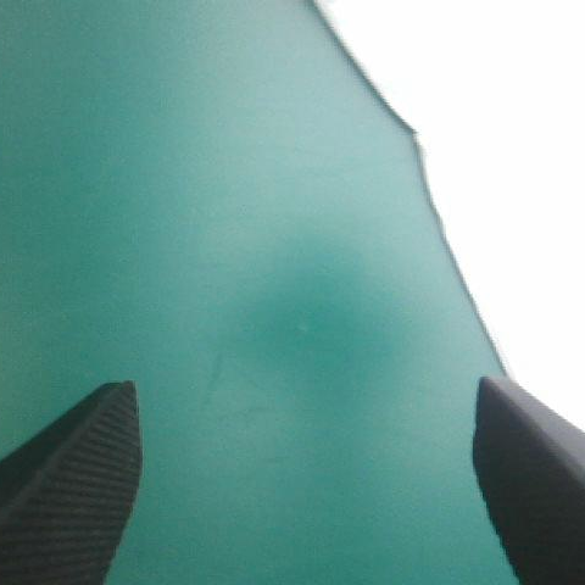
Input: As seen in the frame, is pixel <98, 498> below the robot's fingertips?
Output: yes
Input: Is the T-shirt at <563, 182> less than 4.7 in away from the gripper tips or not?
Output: no
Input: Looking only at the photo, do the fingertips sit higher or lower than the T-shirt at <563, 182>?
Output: lower
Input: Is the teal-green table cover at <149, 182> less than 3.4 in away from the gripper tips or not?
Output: no
